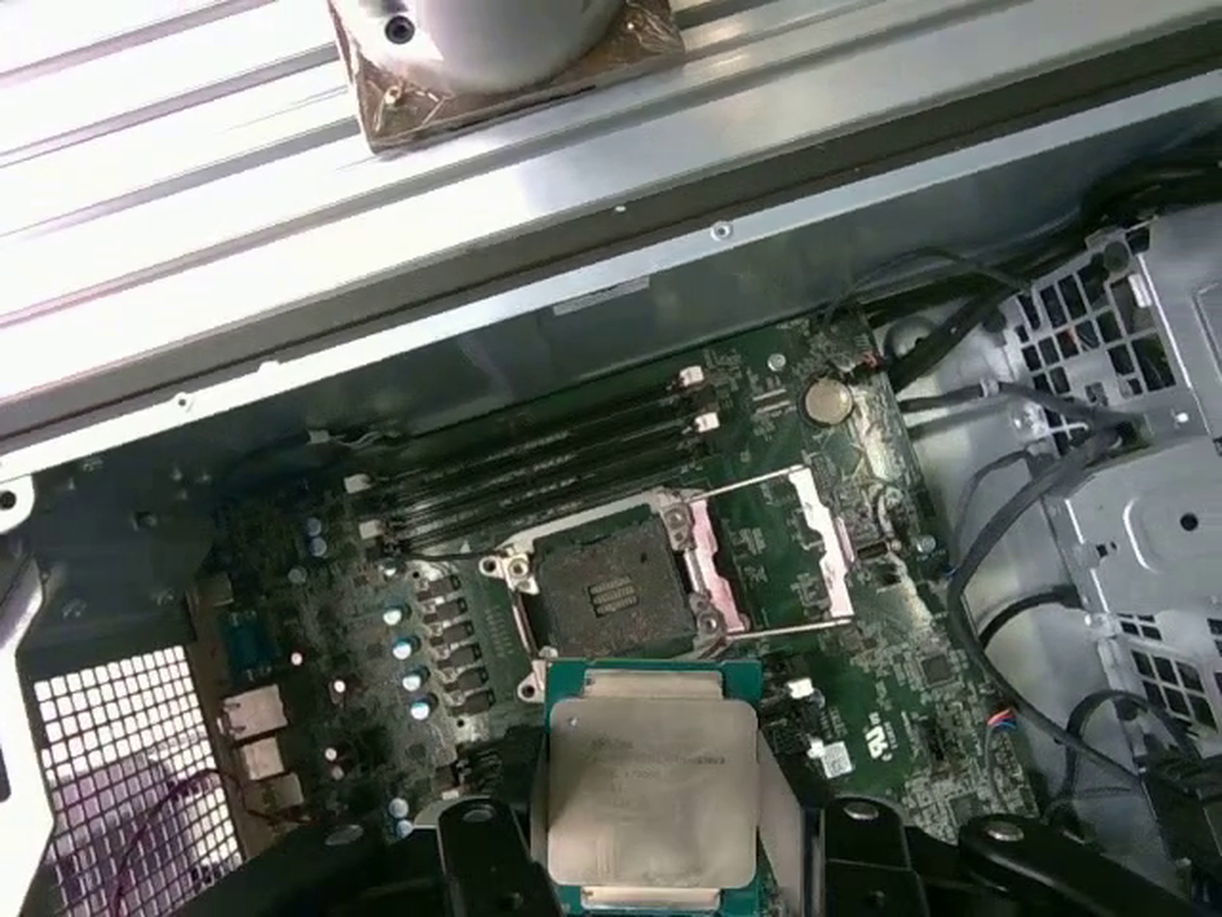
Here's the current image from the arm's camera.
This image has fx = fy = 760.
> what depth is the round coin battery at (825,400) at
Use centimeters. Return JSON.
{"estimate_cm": 32.4}
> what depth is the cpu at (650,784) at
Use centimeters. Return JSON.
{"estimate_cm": 15.4}
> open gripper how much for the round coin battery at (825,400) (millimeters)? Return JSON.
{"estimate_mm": 20}
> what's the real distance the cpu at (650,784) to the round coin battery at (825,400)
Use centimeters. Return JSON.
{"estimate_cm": 21.2}
